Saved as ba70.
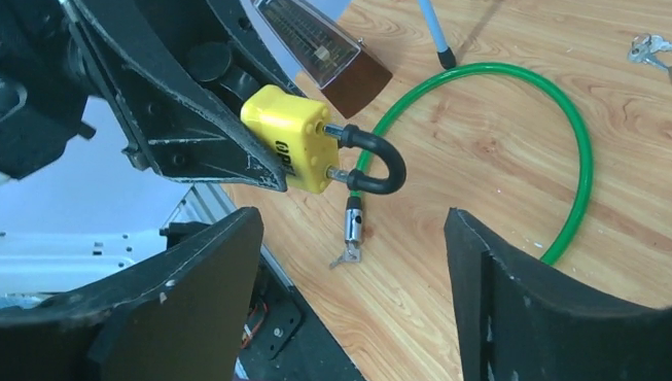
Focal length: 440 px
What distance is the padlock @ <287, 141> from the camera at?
approx. 19.8cm
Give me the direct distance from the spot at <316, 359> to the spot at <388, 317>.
approx. 10.2cm
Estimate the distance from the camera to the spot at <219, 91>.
approx. 21.1cm
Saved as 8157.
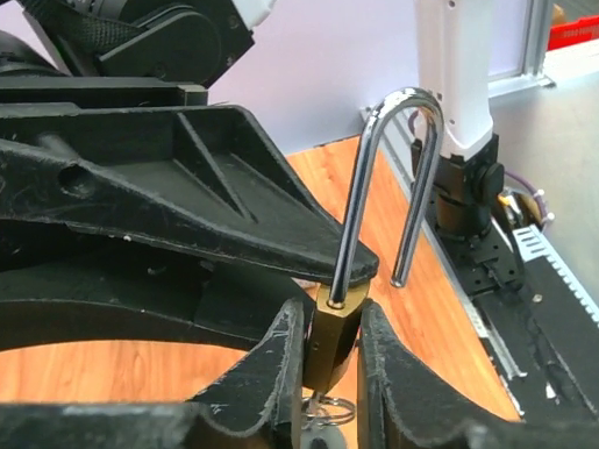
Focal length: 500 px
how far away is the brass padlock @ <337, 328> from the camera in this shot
approx. 12.8cm
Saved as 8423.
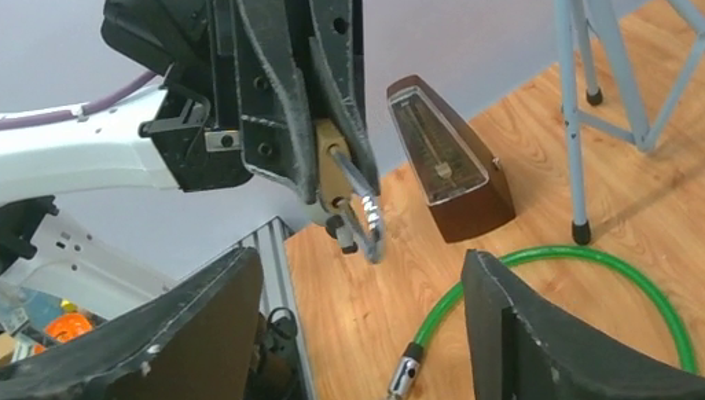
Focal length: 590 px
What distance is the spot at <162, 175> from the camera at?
approx. 40.9cm
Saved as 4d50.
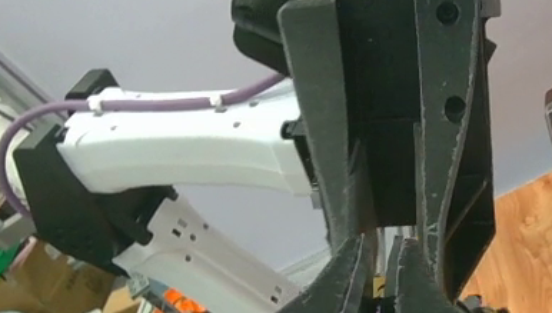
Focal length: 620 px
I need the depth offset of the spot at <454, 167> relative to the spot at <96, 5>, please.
approx. -57.2cm
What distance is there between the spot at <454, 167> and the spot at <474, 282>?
approx. 55.0cm
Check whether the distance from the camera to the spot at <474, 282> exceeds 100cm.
no
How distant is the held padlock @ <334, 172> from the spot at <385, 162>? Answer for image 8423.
approx. 69.5cm
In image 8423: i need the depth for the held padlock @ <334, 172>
approx. 21.7cm
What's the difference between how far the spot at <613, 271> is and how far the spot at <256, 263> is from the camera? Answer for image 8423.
approx. 43.5cm
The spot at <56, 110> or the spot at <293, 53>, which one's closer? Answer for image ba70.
the spot at <56, 110>
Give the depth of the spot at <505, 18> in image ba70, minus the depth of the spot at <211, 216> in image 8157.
38.8cm
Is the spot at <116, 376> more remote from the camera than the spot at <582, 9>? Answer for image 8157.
no
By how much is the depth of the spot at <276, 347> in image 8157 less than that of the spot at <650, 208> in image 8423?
49.7cm
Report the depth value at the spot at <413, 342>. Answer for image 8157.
approx. 51.7cm
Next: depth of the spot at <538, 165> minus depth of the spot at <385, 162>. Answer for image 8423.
approx. -18.6cm
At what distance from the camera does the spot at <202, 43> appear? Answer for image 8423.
approx. 33.6cm
